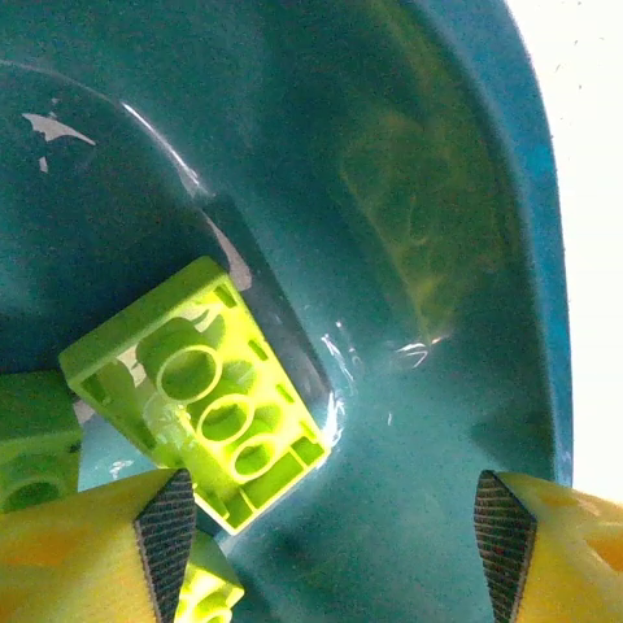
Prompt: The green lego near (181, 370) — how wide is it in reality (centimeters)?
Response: 3.1 centimeters

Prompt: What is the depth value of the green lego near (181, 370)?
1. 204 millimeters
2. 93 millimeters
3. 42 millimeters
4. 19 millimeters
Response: 2

